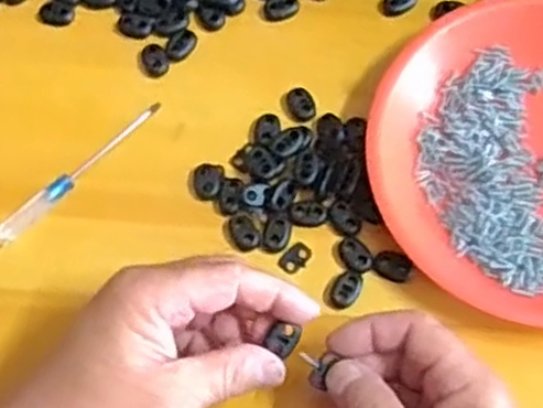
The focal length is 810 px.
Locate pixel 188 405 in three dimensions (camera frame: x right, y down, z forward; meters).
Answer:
(-0.037, 0.090, 0.356)

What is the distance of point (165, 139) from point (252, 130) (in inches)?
2.04

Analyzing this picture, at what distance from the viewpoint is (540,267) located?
42.9cm

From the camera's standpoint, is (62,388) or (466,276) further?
(466,276)

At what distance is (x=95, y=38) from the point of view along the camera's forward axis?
515 mm

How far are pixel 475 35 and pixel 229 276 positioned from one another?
0.222 meters

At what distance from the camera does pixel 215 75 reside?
1.645 ft

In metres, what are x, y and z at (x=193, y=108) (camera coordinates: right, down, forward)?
(-0.047, -0.056, 0.494)

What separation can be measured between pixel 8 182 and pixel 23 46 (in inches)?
3.65

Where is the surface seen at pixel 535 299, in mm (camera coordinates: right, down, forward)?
(139, 50, 419)

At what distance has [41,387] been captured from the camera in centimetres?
35.4

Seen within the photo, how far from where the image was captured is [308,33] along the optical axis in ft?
1.665

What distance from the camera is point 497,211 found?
44.1cm

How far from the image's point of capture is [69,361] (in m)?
0.352

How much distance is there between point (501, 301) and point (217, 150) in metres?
0.184

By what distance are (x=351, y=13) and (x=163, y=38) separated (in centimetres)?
11.7

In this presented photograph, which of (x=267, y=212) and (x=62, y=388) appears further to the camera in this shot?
(x=267, y=212)

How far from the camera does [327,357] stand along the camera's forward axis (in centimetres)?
38.7

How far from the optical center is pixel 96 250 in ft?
1.518

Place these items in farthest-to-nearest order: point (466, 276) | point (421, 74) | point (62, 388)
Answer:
point (421, 74), point (466, 276), point (62, 388)

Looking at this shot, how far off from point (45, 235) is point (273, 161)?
13.6 centimetres

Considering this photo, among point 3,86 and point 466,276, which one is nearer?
point 466,276

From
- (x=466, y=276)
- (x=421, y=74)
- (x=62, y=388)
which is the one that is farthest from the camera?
(x=421, y=74)
